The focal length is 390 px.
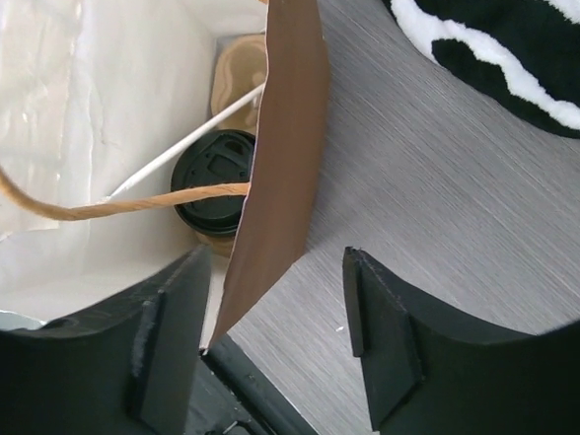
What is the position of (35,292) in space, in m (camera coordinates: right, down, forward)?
(-0.125, 0.037, 0.187)

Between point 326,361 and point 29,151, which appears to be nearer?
point 29,151

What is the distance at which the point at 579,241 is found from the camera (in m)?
0.37

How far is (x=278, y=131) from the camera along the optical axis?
18.7cm

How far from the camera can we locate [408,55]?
387 millimetres

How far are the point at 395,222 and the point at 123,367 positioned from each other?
0.35 m

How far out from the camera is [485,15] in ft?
1.08

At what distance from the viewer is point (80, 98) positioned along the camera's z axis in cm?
21.7

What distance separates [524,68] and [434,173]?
117 millimetres

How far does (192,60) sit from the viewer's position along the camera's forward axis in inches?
13.09

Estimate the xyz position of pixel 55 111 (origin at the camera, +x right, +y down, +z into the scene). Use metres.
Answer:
(-0.126, -0.057, 0.203)

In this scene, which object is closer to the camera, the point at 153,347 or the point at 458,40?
the point at 153,347

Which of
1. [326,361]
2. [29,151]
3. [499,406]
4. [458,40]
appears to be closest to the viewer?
[499,406]

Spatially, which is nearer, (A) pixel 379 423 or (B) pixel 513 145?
(A) pixel 379 423

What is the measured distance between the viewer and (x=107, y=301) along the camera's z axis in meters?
0.09

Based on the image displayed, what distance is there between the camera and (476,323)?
7.8 centimetres

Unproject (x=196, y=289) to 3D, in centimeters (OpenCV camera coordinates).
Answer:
(-3.0, 2.3, 12.3)

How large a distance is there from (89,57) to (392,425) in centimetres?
23.6

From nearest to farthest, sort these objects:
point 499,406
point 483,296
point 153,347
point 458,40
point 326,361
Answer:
point 499,406
point 153,347
point 458,40
point 483,296
point 326,361

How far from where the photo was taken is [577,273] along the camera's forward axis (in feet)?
1.21

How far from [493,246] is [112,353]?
0.39 metres

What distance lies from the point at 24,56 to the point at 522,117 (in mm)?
395

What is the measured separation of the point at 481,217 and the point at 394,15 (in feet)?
0.72
